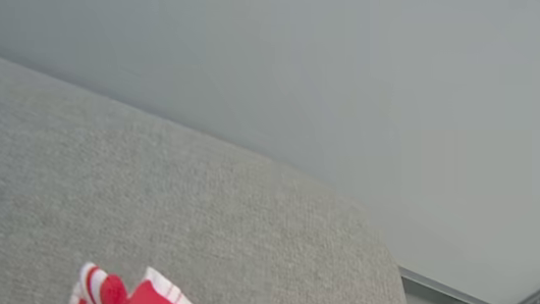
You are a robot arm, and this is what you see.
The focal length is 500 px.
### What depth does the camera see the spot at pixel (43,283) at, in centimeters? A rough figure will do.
24 centimeters or so.

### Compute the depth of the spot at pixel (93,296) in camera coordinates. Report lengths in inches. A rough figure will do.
The depth is 9 inches.

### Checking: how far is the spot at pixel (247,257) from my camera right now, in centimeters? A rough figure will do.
About 30 centimeters.

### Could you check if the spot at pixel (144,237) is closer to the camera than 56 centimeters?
yep

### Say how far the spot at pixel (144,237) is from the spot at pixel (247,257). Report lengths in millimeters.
About 60 millimeters apart.

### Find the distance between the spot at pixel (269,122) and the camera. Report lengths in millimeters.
I'd say 644 millimeters.

